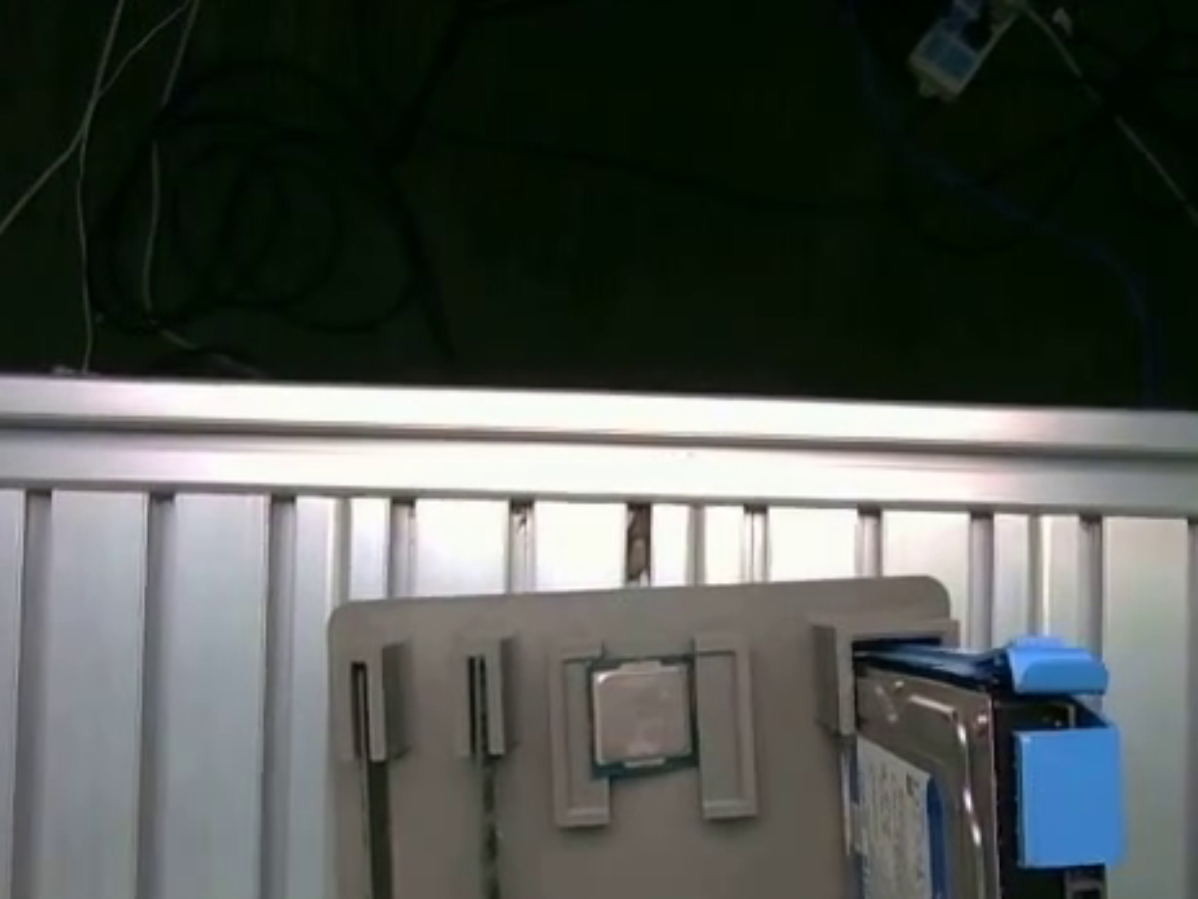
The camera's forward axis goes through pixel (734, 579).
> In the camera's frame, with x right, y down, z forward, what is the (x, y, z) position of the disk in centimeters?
4.5, 6.0, 23.8
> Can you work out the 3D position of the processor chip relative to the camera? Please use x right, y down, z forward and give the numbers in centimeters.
-2.9, 4.3, 33.2
